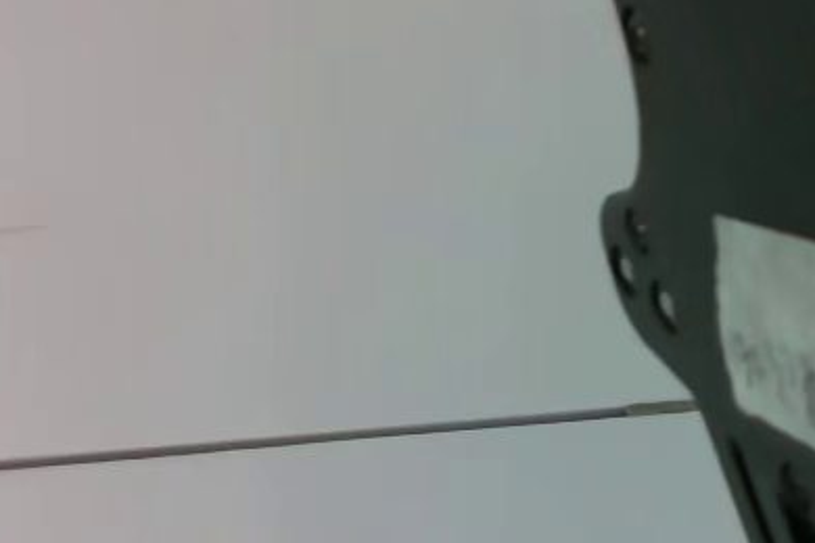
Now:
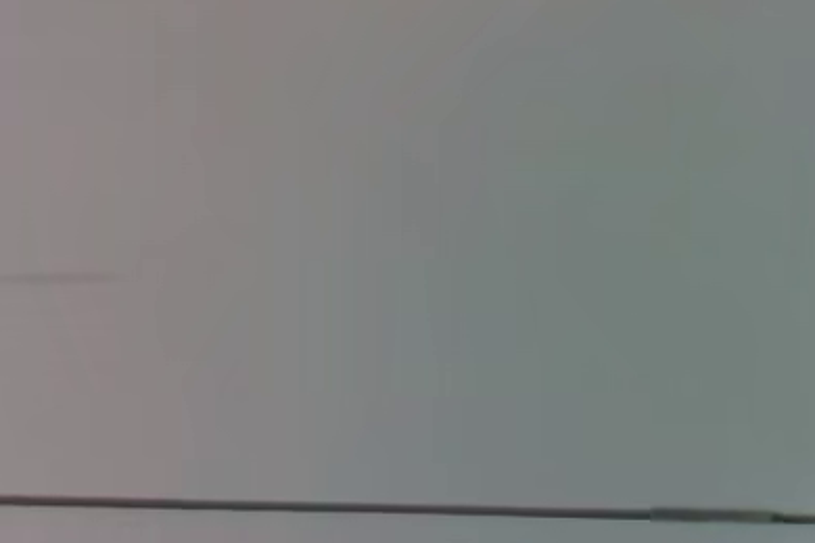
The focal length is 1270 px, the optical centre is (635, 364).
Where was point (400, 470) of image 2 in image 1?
[364, 396]
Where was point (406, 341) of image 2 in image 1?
[354, 262]
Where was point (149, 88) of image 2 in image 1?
[50, 22]
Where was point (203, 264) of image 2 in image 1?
[131, 203]
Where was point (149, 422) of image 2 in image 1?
[97, 374]
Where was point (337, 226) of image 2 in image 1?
[267, 148]
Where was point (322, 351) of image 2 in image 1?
[268, 282]
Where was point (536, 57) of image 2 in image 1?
out of view
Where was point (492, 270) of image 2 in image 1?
[435, 178]
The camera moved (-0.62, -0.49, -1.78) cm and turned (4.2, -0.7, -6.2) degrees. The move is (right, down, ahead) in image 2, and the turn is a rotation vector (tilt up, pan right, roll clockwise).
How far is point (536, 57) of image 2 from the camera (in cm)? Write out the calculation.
In image 1: out of view, so can't triangulate
Depth by eye: about 50.9 cm
